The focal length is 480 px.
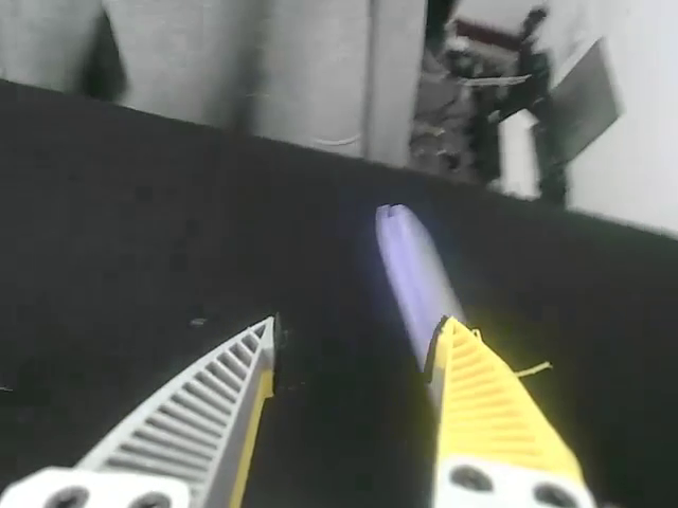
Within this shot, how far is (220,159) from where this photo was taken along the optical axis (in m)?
0.437

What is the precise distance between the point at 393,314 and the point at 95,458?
0.328 metres

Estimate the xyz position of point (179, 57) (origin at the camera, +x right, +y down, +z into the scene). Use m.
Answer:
(-0.158, -0.204, 0.519)

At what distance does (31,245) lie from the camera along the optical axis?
0.380 metres

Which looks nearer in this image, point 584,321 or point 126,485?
point 126,485

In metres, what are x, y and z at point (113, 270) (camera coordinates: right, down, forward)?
(-0.167, 0.018, 0.379)

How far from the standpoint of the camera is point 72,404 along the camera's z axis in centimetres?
33.4

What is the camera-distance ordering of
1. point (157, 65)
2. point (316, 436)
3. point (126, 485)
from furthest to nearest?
point (157, 65) > point (316, 436) > point (126, 485)

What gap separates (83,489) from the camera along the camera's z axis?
70 mm

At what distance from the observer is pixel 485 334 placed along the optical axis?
39.5cm

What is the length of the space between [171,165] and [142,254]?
0.088 meters

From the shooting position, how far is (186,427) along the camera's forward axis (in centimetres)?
8.9

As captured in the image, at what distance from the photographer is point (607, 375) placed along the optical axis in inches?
15.43

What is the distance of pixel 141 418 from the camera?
0.292ft

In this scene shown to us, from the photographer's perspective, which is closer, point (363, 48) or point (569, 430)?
point (569, 430)

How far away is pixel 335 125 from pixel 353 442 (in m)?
0.371

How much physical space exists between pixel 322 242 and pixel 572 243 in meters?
0.232

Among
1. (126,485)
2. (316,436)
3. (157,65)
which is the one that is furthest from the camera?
(157,65)

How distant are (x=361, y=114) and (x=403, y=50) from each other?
0.287 ft

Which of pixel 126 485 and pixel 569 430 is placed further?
pixel 569 430

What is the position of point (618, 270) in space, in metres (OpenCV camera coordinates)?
(0.264, 0.021, 0.438)

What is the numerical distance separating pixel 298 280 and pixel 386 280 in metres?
0.074

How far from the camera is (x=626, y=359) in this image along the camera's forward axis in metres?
0.400
